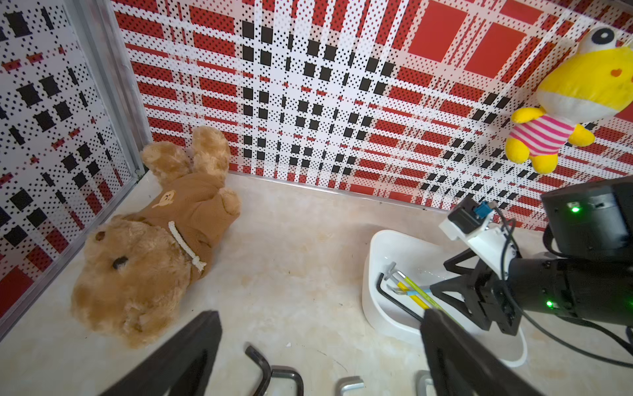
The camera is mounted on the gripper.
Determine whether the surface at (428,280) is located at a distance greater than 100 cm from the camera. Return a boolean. False
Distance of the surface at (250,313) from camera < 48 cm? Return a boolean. True
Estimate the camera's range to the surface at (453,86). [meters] That's 0.439 m.
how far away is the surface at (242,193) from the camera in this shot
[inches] Close to 19.4 in.
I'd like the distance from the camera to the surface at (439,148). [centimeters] Approximately 54.0 cm.
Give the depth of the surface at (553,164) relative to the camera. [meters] Maybe 0.424 m.
